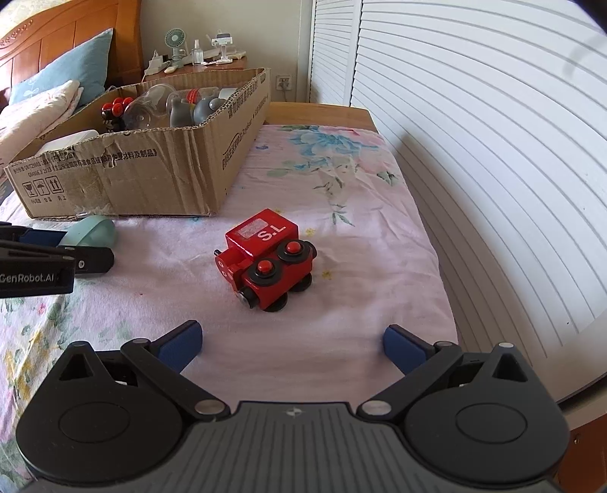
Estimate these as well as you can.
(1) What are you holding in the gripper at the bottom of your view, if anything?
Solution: I'm not holding anything in that gripper; its fingers are apart with nothing gripped between them.
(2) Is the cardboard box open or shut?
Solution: Open at the top
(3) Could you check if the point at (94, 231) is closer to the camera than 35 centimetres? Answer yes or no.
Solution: yes
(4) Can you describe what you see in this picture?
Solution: A small red toy vehicle with black wheels sits on a bed with a floral sheet, near a cardboard box of assorted items, with robot grippers in view and white louvered doors to the right.
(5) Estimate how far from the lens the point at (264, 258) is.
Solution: approx. 15.3 centimetres
